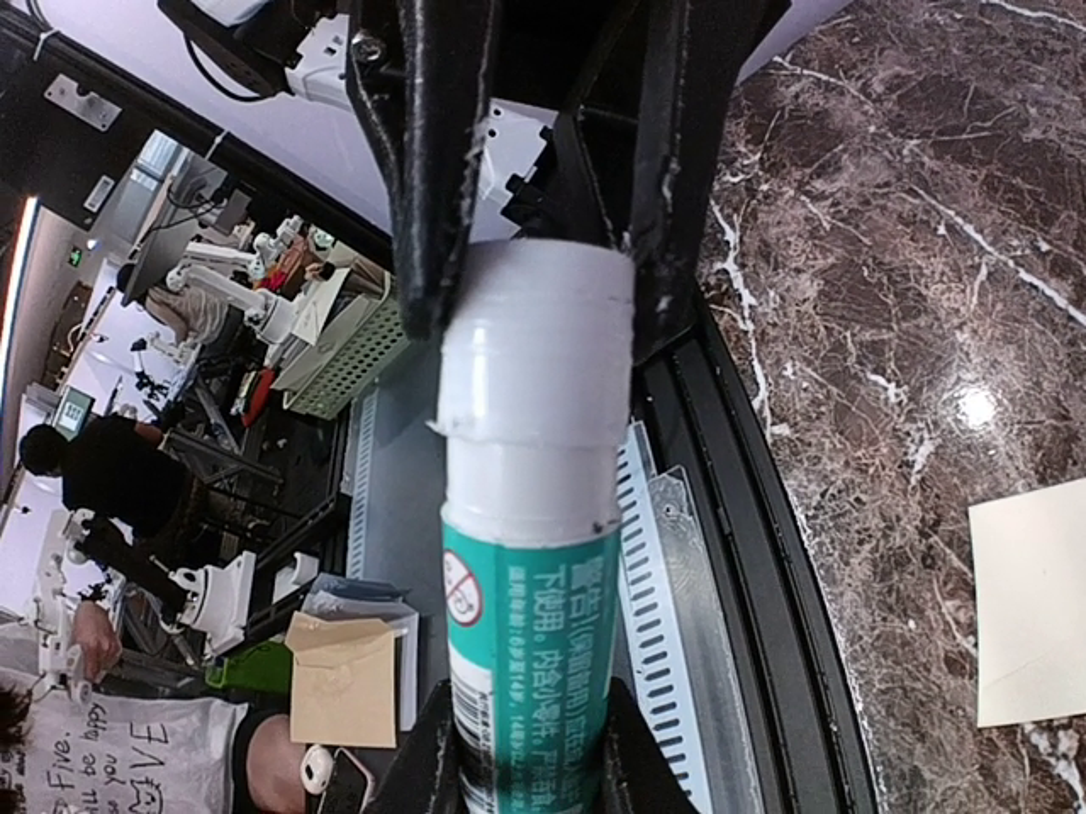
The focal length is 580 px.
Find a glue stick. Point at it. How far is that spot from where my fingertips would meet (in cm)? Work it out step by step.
Where the fingertips would meet: pixel (529, 703), depth: about 9.4 cm
Glue stick: pixel (533, 406), depth: about 6.2 cm
Forward = object depth - fingertip depth = 6.2 - 9.4 = -3.2 cm
Right of the fingertips: about 0.0 cm
Down from the fingertips: about -5.2 cm
Distance = sqrt(forward^2 + right^2 + down^2) = sqrt((-3.2)^2 + 0.0^2 + (-5.2)^2) = 6.1 cm
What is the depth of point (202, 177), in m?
0.719
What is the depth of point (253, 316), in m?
1.144
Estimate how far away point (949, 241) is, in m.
0.289
